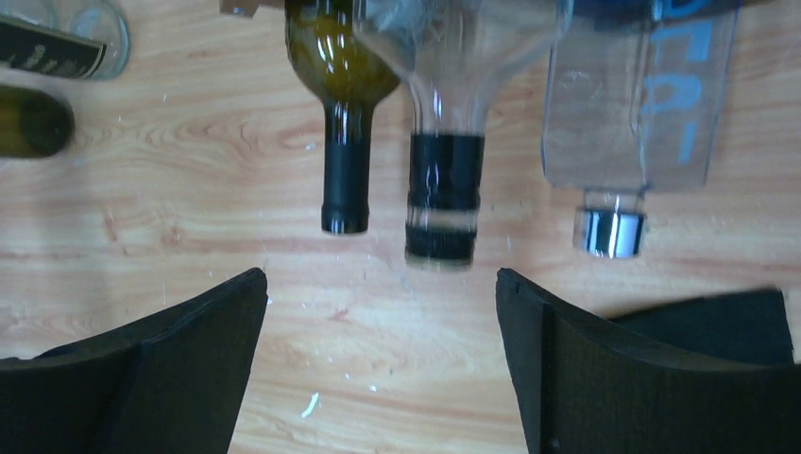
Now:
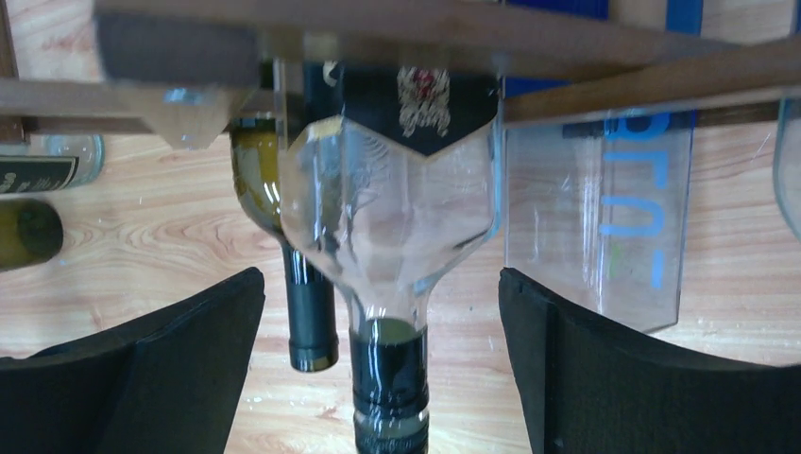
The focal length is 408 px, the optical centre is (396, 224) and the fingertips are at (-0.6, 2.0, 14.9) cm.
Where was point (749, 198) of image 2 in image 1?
[774, 99]
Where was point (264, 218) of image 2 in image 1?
[316, 76]
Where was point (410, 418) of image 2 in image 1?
[464, 214]
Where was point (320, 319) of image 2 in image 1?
[355, 182]
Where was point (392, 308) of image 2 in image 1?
[455, 106]
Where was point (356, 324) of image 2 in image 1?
[417, 122]
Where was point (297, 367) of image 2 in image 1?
[328, 230]
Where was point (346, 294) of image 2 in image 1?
[416, 90]
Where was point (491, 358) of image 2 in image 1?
[507, 259]
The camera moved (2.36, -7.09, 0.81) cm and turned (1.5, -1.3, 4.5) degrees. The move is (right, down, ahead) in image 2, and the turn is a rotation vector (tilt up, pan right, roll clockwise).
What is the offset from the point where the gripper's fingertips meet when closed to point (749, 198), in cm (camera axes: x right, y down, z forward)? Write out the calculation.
In image 1: (774, 99)
Lens distortion: small
Without the rotation = (774, 99) rotated by (-1.5, 1.3, -4.5) degrees = (777, 78)
Parallax in y = 78 - 198 = -120 px
Pixels from centre = 78 - 224 = -146 px
Depth = (focal length * move down - pixels from centre * move ahead) / parallax = (408 * (-7.09) - (-146) * 0.81) / (-120) = (-2892.72 - (-118.26)) / (-120) = -2774.46 / (-120) = 23.1 cm
Right of the camera: about 20.3 cm
Down from the camera: about -1.5 cm
From the fingertips = (right, down, depth) - fingertips = (20.3, -1.5, 23.1) - (-0.6, 2.0, 14.9) = (20.9, -3.5, 8.2) cm
Is that point where the fingertips would close? no
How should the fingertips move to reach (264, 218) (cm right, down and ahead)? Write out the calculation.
In image 1: (316, 76)
Lens distortion: small
Without the rotation = (316, 76) rotated by (-1.5, 1.3, -4.5) degrees = (315, 95)
Parallax in y = 95 - 218 = -123 px
Pixels from centre = 95 - 224 = -129 px
Depth = (focal length * move down - pixels from centre * move ahead) / parallax = (408 * (-7.09) - (-129) * 0.81) / (-123) = (-2892.72 - (-104.49)) / (-123) = -2788.23 / (-123) = 22.7 cm
Right of the camera = (x - centre x) * depth / focal length = (264 - 396) * 22.7 / 408 = -7.3 cm
Down from the camera = (y - centre y) * depth / focal length = (218 - 224) * 22.7 / 408 = -0.3 cm
From the fingertips = (right, down, depth) - fingertips = (-7.3, -0.3, 22.7) - (-0.6, 2.0, 14.9) = (-6.7, -2.3, 7.8) cm
Is that point where the fingertips would close? no
